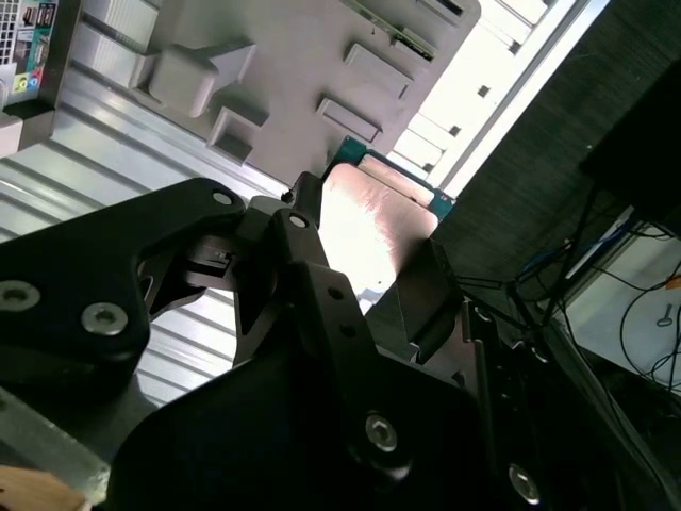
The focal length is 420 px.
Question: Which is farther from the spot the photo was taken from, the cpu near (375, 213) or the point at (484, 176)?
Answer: the point at (484, 176)

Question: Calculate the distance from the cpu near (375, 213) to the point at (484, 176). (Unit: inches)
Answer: about 46.5 inches

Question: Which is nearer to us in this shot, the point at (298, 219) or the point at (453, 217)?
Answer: the point at (298, 219)

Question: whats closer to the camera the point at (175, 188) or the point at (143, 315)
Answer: the point at (143, 315)

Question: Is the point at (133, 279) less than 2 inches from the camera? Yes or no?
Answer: no

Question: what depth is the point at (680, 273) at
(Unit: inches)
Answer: about 48.9 inches

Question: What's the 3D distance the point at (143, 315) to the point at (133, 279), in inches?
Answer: about 0.3 inches

